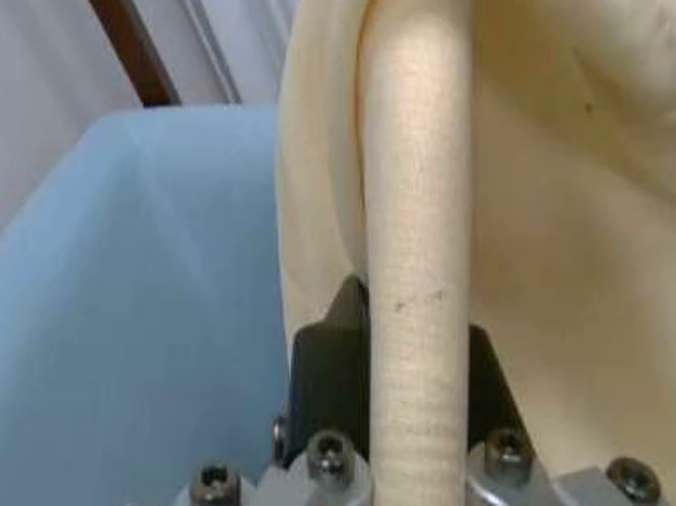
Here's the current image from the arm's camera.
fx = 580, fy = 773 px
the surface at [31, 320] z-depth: 51 cm
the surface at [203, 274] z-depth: 71 cm
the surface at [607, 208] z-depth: 15 cm
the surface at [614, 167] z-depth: 14 cm
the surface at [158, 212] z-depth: 66 cm
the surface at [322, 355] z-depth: 12 cm
